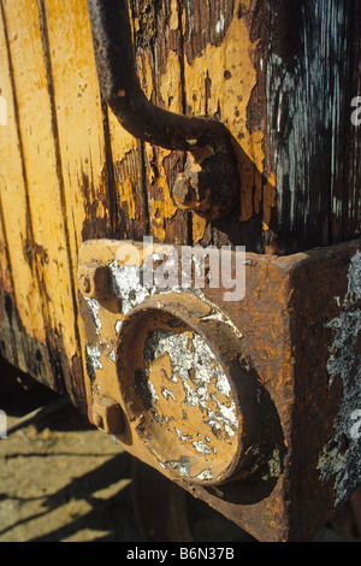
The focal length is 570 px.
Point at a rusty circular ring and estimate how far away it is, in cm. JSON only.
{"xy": [230, 367], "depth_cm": 42.7}
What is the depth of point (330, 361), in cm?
44.7
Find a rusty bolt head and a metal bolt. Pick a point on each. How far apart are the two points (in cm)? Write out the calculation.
Rusty bolt head: pixel (207, 187), depth ≈ 42.3 cm
Metal bolt: pixel (107, 416), depth ≈ 56.8 cm
Gap in the image plane ≈ 22.5 cm
Depth gap = 56.8 - 42.3 = 14.5 cm
Total distance = sqrt(gap in the image plane^2 + depth gap^2) = sqrt(22.5^2 + 14.5^2) = 26.8 cm
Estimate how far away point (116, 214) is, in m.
0.558
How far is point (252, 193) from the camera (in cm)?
42.6
